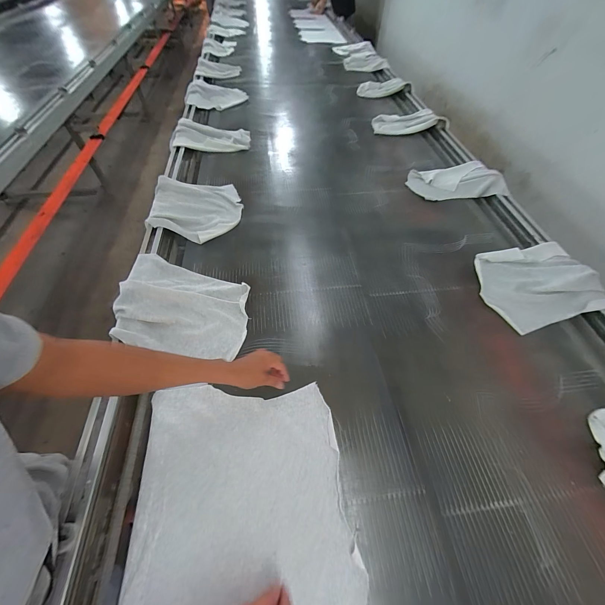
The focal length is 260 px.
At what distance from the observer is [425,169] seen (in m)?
1.123

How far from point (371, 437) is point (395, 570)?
0.201 m

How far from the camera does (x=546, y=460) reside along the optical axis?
21.06 inches

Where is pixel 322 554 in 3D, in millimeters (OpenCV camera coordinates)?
(35, 433, 452)

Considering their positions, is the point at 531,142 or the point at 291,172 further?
the point at 531,142

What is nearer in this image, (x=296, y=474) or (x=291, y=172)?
(x=296, y=474)

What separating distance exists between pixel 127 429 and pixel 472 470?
71.3 cm

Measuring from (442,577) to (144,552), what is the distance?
0.502m

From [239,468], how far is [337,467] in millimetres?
194

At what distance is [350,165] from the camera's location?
1.176 meters

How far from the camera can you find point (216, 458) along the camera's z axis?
0.527 meters

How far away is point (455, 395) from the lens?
0.612 metres

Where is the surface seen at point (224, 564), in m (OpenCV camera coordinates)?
(-0.130, 0.437, 0.439)

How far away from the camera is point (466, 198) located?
39.88 inches

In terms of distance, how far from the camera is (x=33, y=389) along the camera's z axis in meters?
0.353

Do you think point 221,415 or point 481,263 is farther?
point 481,263

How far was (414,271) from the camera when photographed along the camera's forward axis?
81.9 cm

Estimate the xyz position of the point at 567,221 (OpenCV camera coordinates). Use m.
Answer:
(1.456, -0.443, 1.443)

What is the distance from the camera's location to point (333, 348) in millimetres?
675

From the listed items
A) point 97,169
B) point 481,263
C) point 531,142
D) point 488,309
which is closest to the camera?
point 488,309

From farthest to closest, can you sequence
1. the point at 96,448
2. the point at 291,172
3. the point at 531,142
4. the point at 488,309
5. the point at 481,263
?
1. the point at 531,142
2. the point at 291,172
3. the point at 481,263
4. the point at 488,309
5. the point at 96,448

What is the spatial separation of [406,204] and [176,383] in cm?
98.1

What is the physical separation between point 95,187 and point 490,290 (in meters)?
2.497
